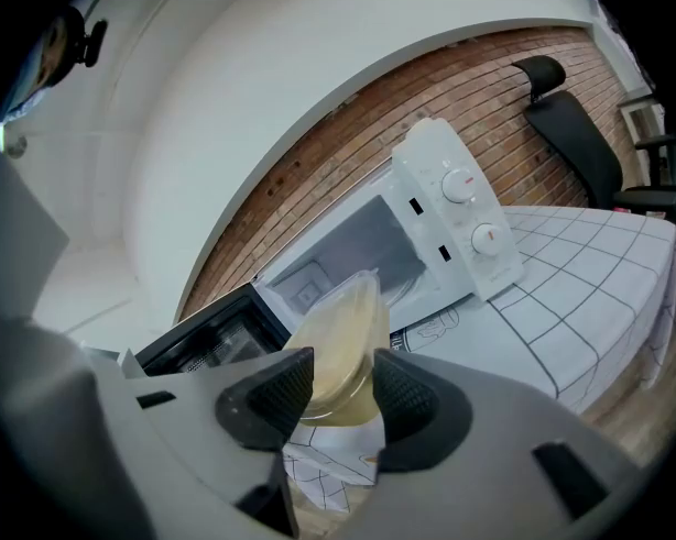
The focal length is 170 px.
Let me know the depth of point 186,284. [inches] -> 40.1 inches
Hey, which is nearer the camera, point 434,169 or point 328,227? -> point 434,169
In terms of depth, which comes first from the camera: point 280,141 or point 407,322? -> point 407,322
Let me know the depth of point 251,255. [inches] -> 35.6 inches
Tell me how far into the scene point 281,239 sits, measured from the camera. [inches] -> 32.0 inches
